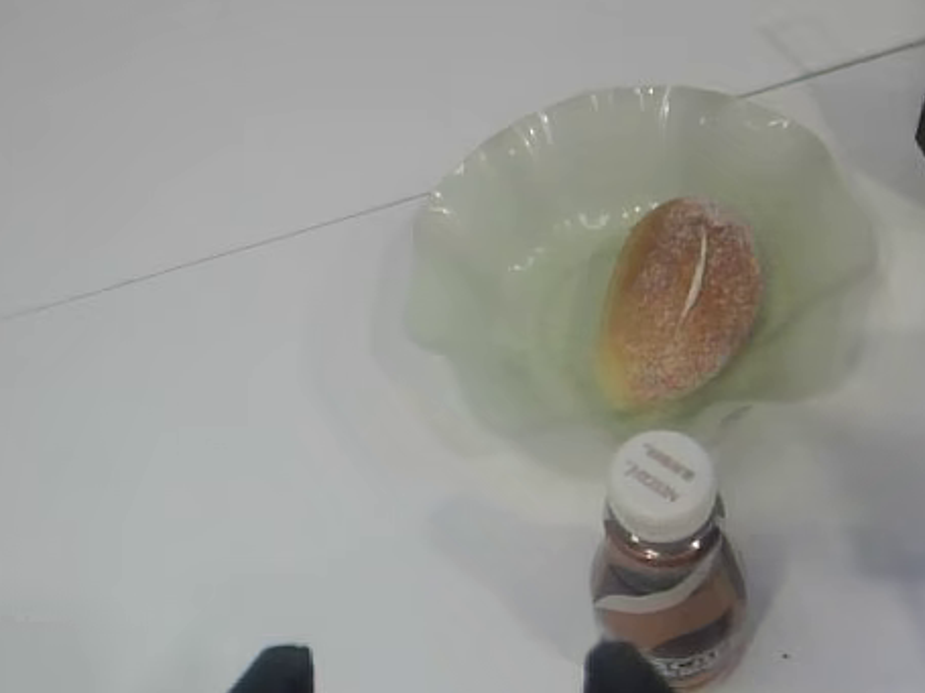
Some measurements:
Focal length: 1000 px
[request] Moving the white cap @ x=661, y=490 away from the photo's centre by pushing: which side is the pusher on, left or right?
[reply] left
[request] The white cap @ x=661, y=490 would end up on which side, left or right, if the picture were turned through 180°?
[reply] left
